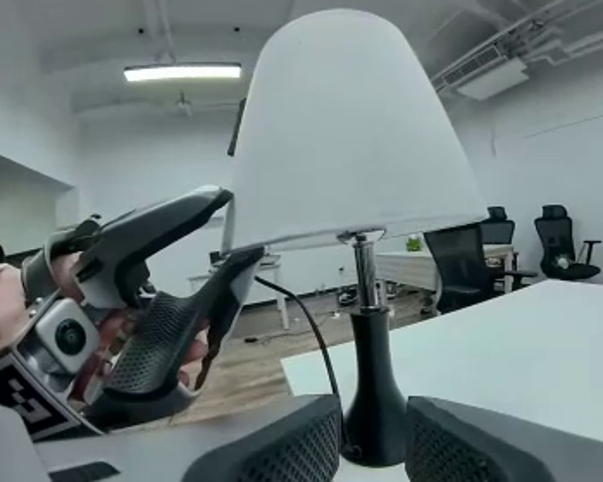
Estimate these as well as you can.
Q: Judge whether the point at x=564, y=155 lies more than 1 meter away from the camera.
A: Yes.
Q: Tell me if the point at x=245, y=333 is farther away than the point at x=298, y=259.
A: No.
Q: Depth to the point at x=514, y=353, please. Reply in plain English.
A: 0.30 meters.
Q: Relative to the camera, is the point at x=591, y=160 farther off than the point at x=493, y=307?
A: Yes.
